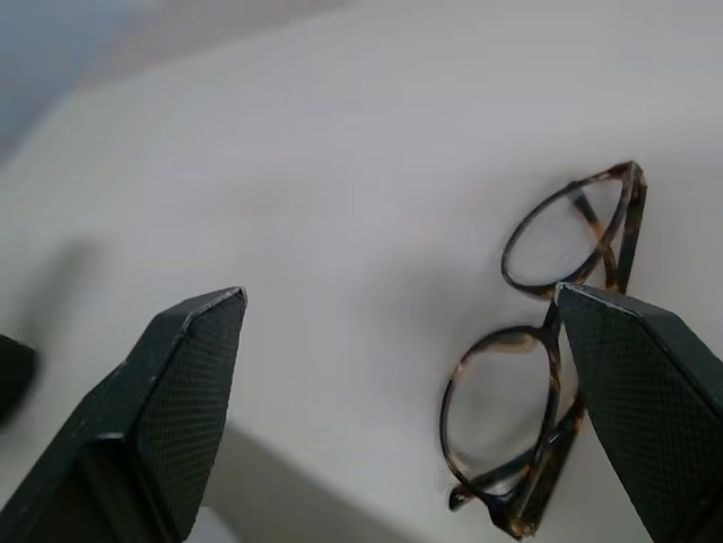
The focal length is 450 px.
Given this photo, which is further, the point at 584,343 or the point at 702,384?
the point at 584,343

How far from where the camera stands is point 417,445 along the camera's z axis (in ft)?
0.550

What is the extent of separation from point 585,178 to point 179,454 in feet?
0.611

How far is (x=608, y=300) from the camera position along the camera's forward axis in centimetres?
8.3

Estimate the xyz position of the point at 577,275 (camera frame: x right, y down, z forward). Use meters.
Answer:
(0.082, 0.002, 0.165)

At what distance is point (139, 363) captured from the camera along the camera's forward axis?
64 mm

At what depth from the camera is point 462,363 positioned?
0.567 ft

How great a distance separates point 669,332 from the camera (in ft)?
0.229

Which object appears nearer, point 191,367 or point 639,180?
point 191,367

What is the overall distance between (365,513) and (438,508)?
2.8 cm

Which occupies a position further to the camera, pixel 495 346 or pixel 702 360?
pixel 495 346

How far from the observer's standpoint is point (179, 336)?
69mm

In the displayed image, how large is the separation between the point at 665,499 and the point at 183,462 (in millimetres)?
73

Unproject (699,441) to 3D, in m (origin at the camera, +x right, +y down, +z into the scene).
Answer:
(0.046, 0.023, 0.060)

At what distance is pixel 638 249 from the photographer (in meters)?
0.163

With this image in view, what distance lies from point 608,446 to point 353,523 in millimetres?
110

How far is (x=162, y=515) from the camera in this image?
6.3 cm

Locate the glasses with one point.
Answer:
(542,384)
